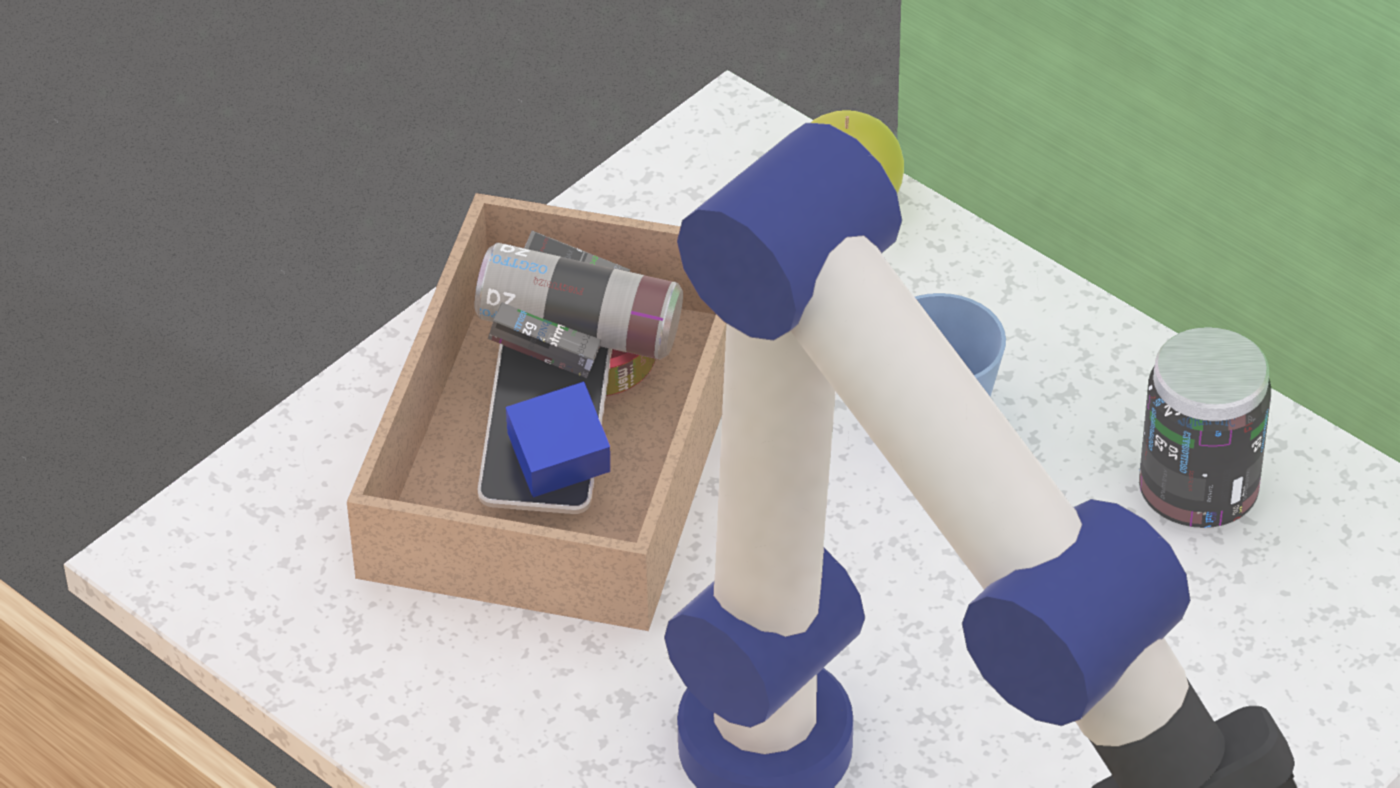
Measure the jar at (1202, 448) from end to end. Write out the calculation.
True span ≈ 13.4 cm
Edges: (1194, 526), (1216, 328)
Apparent span = √((1216 − 1194)² + (526 − 328)²) = 199 px
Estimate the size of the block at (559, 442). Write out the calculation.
True span ≈ 6.1 cm
Edges: (544, 395), (573, 483)
Apparent span = √((573 − 544)² + (483 − 395)²) = 93 px
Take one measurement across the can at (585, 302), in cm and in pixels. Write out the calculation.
True span ≈ 13.8 cm
Edges: (478, 278), (678, 323)
Apparent span = √((678 − 478)² + (323 − 278)²) = 205 px
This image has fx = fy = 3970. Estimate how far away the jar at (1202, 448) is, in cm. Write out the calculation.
Distance = focal length × true span / apparent span = 3970 × 13.4 / 199 = 267.3 cm
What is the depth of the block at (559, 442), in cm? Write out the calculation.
Distance = focal length × true span / apparent span = 3970 × 6.1 / 93 = 260.4 cm
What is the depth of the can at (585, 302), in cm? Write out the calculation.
Distance = focal length × true span / apparent span = 3970 × 13.8 / 205 = 267.2 cm
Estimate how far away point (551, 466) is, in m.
2.600
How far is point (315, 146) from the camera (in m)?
4.291
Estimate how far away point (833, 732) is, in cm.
247.6
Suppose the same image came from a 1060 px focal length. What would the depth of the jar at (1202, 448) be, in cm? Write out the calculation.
Distance = focal length × true span / apparent span = 1060 × 13.4 / 199 = 71.4 cm
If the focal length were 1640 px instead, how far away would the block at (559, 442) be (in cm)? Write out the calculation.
Distance = focal length × true span / apparent span = 1640 × 6.1 / 93 = 107.6 cm
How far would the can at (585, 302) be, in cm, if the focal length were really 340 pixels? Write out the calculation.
Distance = focal length × true span / apparent span = 340 × 13.8 / 205 = 22.9 cm
